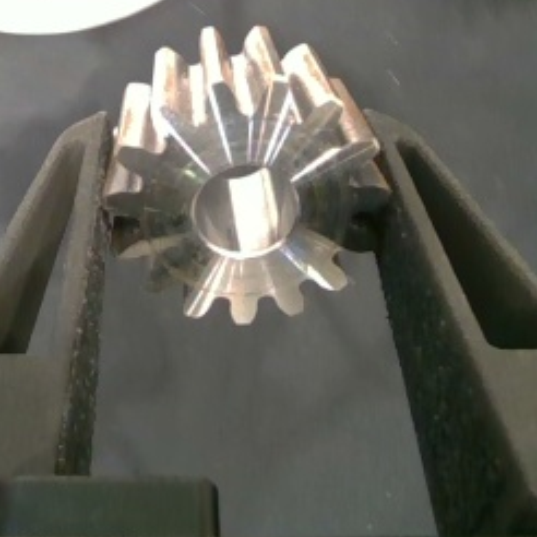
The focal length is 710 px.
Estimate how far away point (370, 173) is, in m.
0.102
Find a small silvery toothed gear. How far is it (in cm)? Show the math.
Location: (247, 177)
Edge pixels: (186, 297), (299, 46)
Apparent span = sqrt((299 - 186)^2 + (297 - 46)^2) = 275 px
Real span: about 4.4 cm
Distance = focal length * real span / apparent span = 710 * 4.4 / 275 = 11.4 cm
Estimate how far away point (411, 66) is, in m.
0.203
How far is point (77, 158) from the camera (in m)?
0.108
